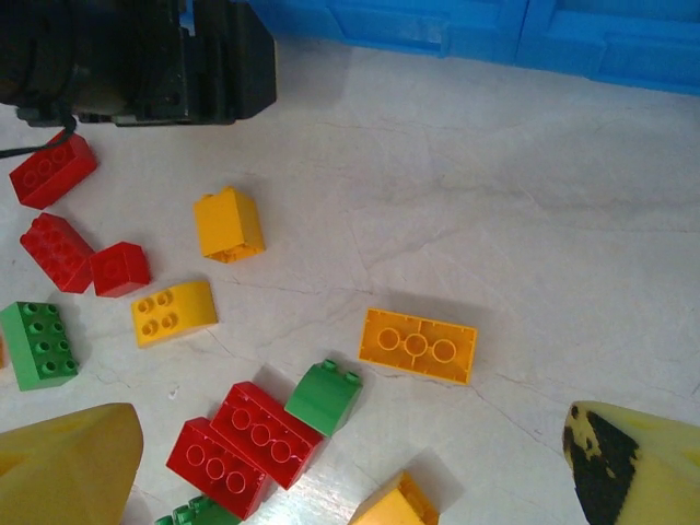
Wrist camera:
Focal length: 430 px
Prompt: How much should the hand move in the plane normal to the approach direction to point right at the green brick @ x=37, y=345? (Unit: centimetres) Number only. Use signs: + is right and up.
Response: (-22.4, -11.6)

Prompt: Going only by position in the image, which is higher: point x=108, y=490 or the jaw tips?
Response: the jaw tips

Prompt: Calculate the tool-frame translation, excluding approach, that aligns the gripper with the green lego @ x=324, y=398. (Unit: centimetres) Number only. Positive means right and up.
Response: (-1.4, -10.7)

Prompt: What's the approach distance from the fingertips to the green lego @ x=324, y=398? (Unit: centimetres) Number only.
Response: 12.0

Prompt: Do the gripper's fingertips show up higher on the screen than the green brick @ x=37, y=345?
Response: no

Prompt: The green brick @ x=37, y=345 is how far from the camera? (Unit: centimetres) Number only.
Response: 30.7

